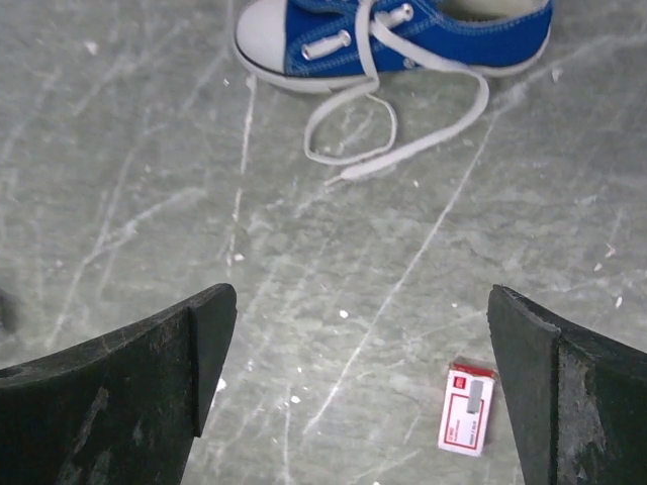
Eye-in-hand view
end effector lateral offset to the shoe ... left 1.5in
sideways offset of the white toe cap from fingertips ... left 3.5in
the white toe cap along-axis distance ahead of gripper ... 10.7in
